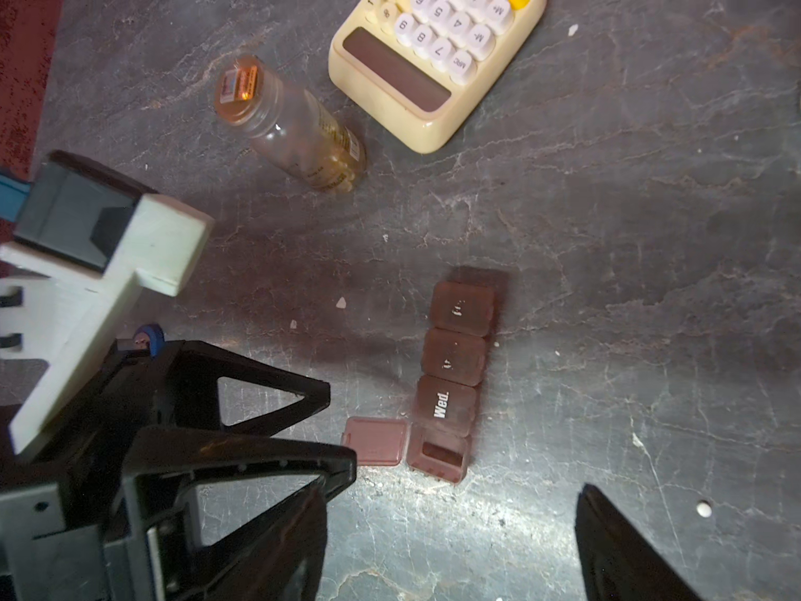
Query: If the calculator were nudged slightly to the right in the image, would the gap between it and the bottle located at [292, 130] in the photo shrink?
Options: yes | no
Result: no
Query: If the robot exchanged the positions of the bottle located at [292, 130] and the calculator, would the calculator appear on the left or right of the bottle located at [292, 130]?
Options: left | right
Result: left
